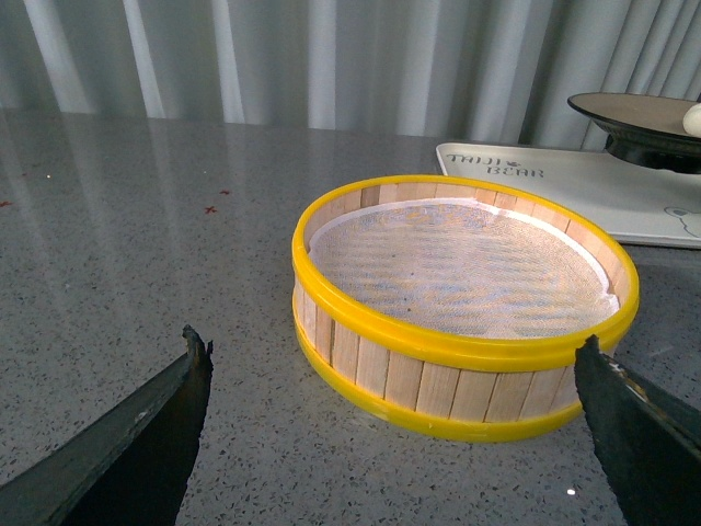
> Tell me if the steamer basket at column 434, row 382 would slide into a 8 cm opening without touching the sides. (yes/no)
no
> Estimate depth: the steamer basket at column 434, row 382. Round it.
22 cm
